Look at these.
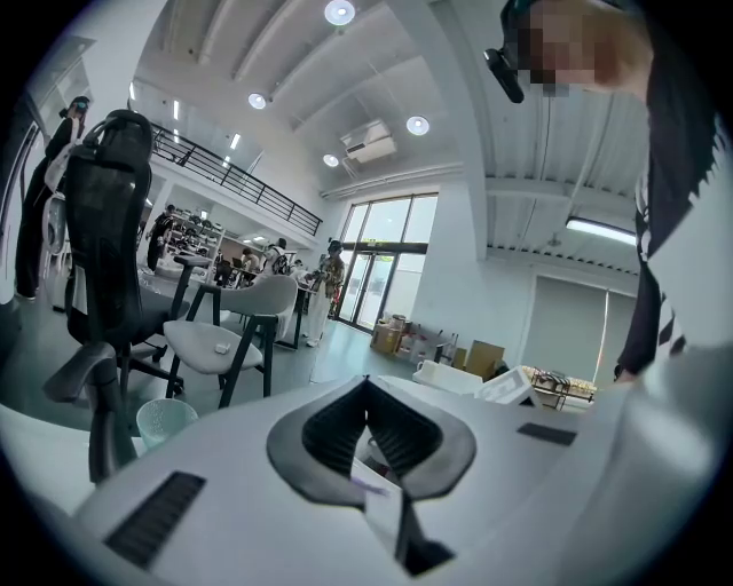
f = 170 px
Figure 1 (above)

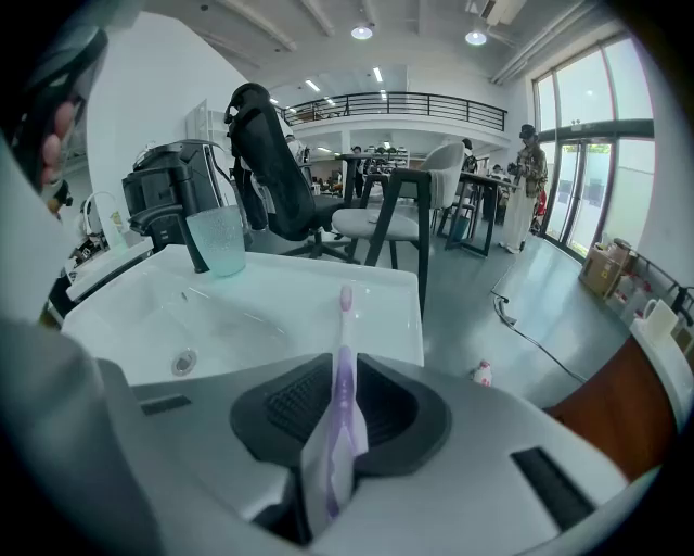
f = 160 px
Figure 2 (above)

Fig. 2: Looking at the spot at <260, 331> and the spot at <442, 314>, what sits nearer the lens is the spot at <260, 331>.
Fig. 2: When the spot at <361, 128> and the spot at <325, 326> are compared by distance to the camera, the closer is the spot at <325, 326>.
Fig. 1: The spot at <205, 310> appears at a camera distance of 1.86 m.
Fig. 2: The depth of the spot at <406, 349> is 0.13 m.
